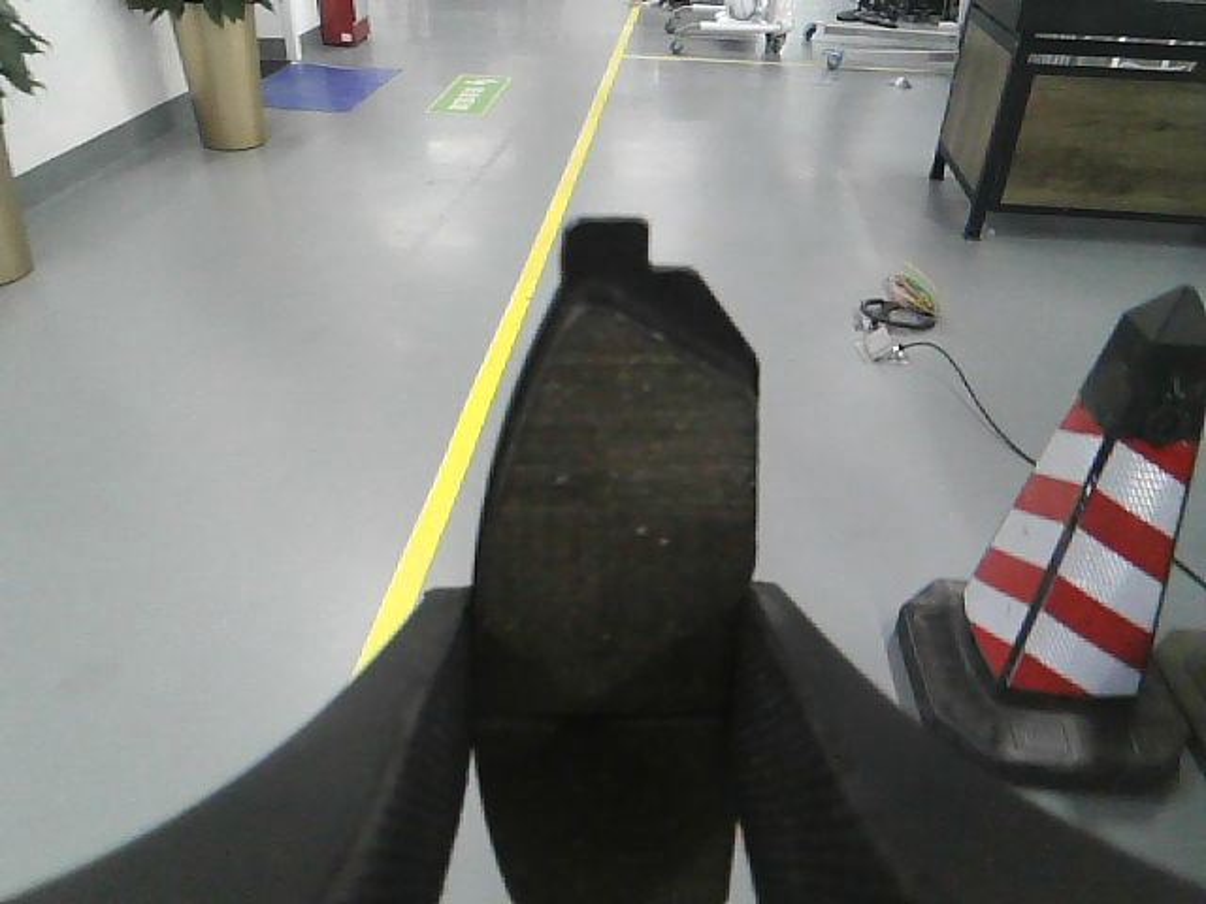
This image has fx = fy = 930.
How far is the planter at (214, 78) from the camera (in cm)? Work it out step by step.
True span ≈ 25.5 cm
Edge pixels: (189, 83), (259, 70)
Span in pixels = √((259 - 189)² + (83 - 70)²) = 71 px
Depth = focal length × true span / span in pixels = 930 × 25.5 / 71 = 334.0 cm
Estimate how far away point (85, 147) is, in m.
3.233
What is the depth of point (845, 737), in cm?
8.1
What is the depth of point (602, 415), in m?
0.113
